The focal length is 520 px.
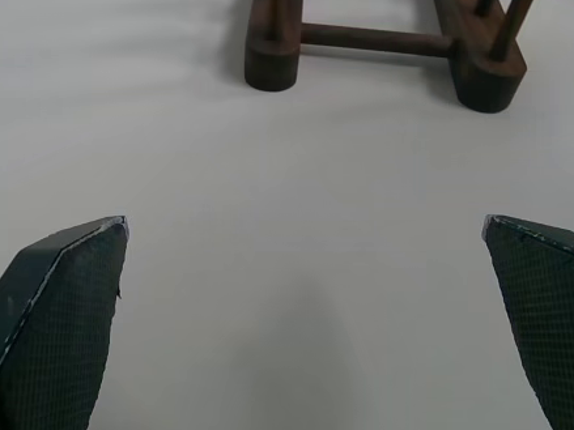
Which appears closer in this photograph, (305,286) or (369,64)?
(305,286)

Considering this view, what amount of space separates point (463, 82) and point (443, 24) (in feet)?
0.17

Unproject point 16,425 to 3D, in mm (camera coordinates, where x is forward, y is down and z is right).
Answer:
(59, 25, -31)

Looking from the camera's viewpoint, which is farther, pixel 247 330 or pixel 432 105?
pixel 432 105

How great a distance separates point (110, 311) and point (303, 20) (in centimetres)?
20.9

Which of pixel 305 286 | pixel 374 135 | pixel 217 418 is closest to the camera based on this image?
pixel 217 418

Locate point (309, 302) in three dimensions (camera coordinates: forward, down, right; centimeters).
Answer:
(14.9, 2.5, 0.6)

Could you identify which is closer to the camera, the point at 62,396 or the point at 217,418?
the point at 62,396

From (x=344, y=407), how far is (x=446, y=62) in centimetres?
17.9

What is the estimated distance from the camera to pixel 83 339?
3.08 inches

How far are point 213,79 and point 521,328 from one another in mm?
167

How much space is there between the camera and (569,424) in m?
0.08

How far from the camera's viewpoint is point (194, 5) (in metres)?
0.26

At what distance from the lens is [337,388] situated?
132mm

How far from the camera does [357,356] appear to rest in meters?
0.14

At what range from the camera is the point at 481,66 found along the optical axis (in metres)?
0.21

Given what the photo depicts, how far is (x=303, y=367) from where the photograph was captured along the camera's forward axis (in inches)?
5.35

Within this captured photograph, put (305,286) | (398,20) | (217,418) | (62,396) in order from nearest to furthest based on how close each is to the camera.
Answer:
1. (62,396)
2. (217,418)
3. (305,286)
4. (398,20)

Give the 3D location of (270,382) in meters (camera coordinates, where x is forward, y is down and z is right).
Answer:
(0.132, 0.042, -0.004)

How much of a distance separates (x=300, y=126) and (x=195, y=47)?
0.07 meters

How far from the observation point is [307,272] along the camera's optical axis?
0.511 feet

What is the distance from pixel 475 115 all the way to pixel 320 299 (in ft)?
0.40

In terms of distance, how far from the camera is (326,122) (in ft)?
0.69
